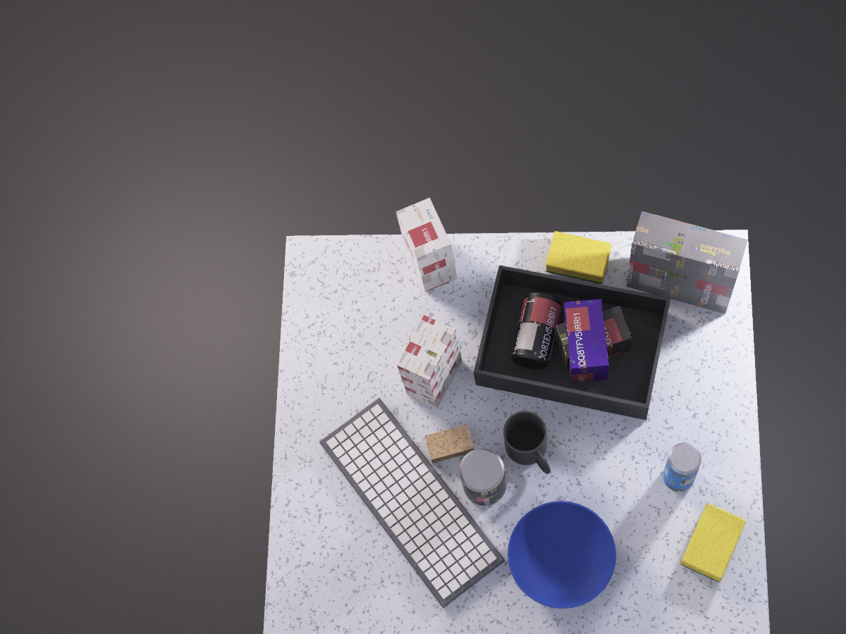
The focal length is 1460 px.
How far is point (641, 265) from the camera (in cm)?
246.0
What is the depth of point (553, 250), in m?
2.57
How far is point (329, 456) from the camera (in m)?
2.51
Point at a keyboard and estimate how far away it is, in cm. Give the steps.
Position in the image: (412, 502)
Edge pixels: (350, 419), (474, 584)
Size in the image = √((474 - 350)² + (584 - 419)²) = 206 px
Physical size ≈ 35.7 cm
Distance = focal length · physical size / size in the image = 1460 · 35.7 / 206 = 253.0 cm
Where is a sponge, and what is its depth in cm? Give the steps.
Position in the image: (713, 542)
Edge pixels: (700, 573), (726, 511)
Size in the image = √((726 - 700)² + (573 - 511)²) = 67 px
Physical size ≈ 11.1 cm
Distance = focal length · physical size / size in the image = 1460 · 11.1 / 67 = 241.9 cm
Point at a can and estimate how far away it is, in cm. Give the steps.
Position in the image: (536, 330)
Edge pixels: (528, 367), (545, 293)
Size in the image = √((545 - 528)² + (367 - 293)²) = 76 px
Physical size ≈ 13.1 cm
Distance = focal length · physical size / size in the image = 1460 · 13.1 / 76 = 251.7 cm
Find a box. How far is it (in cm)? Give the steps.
Position in the image: (586, 341)
Edge pixels: (582, 301), (590, 380)
Size in the image = √((590 - 582)² + (380 - 301)²) = 79 px
Physical size ≈ 13.6 cm
Distance = focal length · physical size / size in the image = 1460 · 13.6 / 79 = 251.3 cm
